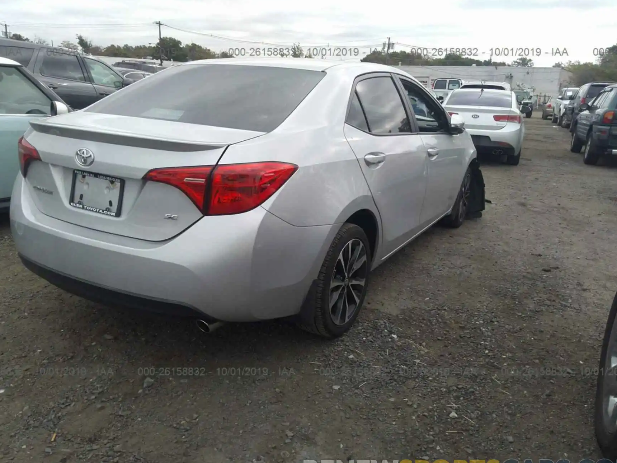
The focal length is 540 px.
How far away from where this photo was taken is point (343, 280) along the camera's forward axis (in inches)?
126

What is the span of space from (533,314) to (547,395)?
1.04 metres

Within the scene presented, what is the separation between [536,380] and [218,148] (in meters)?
2.10

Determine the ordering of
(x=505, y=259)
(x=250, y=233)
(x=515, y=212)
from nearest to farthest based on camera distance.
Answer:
(x=250, y=233), (x=505, y=259), (x=515, y=212)

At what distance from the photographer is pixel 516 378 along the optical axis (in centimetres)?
296

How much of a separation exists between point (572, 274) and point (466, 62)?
73940 millimetres

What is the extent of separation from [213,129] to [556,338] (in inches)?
97.3

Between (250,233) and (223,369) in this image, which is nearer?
(250,233)

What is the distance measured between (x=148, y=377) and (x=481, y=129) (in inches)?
347

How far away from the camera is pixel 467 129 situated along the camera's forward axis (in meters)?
10.2

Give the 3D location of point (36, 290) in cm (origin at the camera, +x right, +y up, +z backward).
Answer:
(-190, -42, -379)

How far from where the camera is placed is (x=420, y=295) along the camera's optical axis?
13.2ft

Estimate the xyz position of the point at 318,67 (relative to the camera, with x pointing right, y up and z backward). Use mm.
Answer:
(63, 1034, -3433)

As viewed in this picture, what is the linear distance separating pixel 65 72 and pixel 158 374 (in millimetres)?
8081

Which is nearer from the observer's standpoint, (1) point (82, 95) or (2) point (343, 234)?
(2) point (343, 234)

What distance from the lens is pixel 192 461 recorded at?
2.27 m

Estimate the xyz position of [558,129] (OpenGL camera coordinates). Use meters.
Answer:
(9.63, 3.91, -20.79)

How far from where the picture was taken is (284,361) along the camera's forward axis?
3044mm

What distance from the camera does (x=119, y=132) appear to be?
8.62 feet

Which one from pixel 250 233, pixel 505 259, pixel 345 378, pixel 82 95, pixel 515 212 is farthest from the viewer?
pixel 82 95

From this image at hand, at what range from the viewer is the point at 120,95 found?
136 inches

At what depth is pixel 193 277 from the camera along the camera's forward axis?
2.43 m
